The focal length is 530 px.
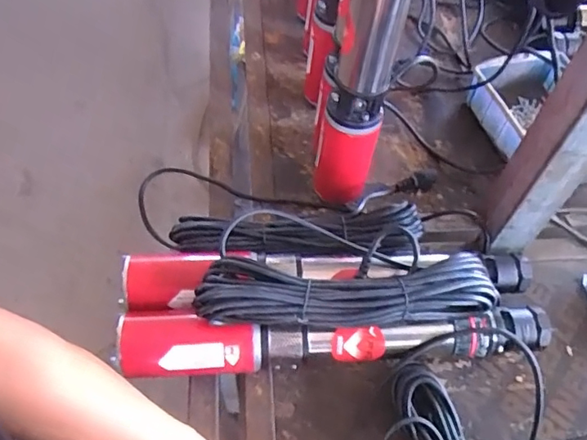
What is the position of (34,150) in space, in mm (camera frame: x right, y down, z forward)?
(-1049, -283, 2132)

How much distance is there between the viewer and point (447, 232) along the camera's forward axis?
79.3 centimetres

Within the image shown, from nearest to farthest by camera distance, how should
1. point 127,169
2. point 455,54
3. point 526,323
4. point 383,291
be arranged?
1. point 383,291
2. point 526,323
3. point 455,54
4. point 127,169

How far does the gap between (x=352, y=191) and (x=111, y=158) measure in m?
1.600

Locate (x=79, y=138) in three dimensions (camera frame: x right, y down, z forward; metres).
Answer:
(-0.893, -0.340, 2.197)

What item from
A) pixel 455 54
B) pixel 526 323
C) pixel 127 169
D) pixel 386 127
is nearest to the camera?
pixel 526 323

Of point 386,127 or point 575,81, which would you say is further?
point 386,127

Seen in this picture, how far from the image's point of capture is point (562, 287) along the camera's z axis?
2.487 feet

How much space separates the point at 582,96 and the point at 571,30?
552mm

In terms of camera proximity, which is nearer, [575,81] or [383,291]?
[575,81]

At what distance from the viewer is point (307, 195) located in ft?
2.683

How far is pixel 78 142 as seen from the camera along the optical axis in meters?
2.178

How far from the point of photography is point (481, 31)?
3.505 ft

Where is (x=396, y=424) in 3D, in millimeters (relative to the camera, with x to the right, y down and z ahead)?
(117, 231, 593)

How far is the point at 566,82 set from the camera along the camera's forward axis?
0.538 metres

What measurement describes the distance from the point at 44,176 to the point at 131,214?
0.386 m

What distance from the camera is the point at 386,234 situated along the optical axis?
722 mm

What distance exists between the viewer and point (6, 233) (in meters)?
1.973

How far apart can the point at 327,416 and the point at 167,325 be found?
22.4 centimetres

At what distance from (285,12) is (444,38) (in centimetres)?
31.6

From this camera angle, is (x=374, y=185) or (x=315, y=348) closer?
(x=315, y=348)

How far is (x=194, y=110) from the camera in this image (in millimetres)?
2128

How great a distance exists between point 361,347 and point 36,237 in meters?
1.709
